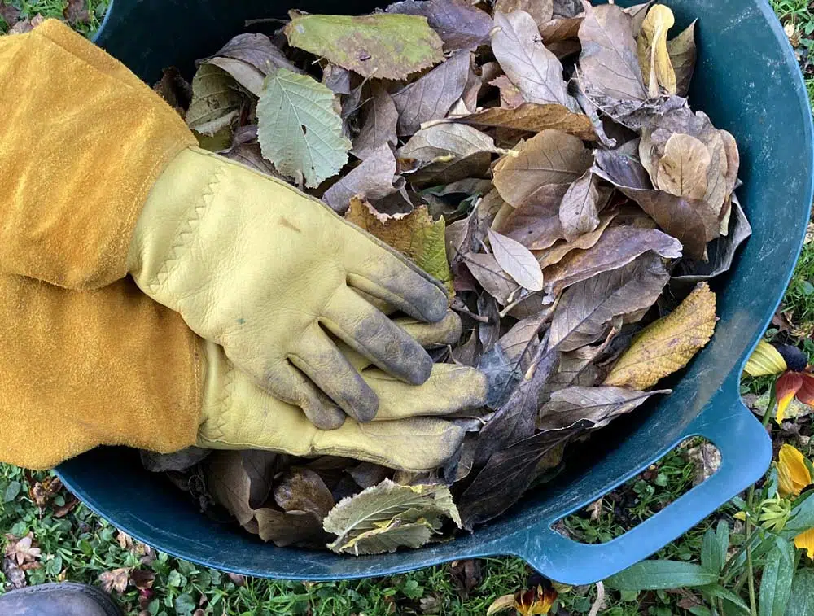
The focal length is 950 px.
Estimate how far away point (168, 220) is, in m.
0.582
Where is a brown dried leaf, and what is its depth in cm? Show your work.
Location: (530, 118)
Opposite edges: (450, 116), (592, 124)
Size in the image = √((592 - 450)² + (124 - 116)²) = 142 px
True size ≈ 10.5 cm
Depth = focal length · true size / size in the image = 950 · 10.5 / 142 = 70.2 cm
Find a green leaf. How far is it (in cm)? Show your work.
Location: (368, 42)
Opposite edges: (285, 31), (441, 52)
Size in the image = √((441 - 285)² + (52 - 31)²) = 157 px
True size ≈ 12.3 cm
Depth = focal length · true size / size in the image = 950 · 12.3 / 157 = 74.4 cm
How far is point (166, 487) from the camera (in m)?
0.731
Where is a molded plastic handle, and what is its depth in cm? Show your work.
Location: (667, 522)
Opposite edges: (547, 575), (767, 434)
Size in the image = √((767 - 547)² + (575 - 434)²) = 261 px
True size ≈ 16.4 cm
Depth = focal length · true size / size in the image = 950 · 16.4 / 261 = 59.7 cm
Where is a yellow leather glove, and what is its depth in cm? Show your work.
Location: (279, 285)
Opposite edges: (150, 197), (423, 380)
Size in the image = √((423 - 150)² + (380 - 197)²) = 329 px
True size ≈ 21.1 cm
Depth = focal length · true size / size in the image = 950 · 21.1 / 329 = 60.9 cm
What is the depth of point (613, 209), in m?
0.712
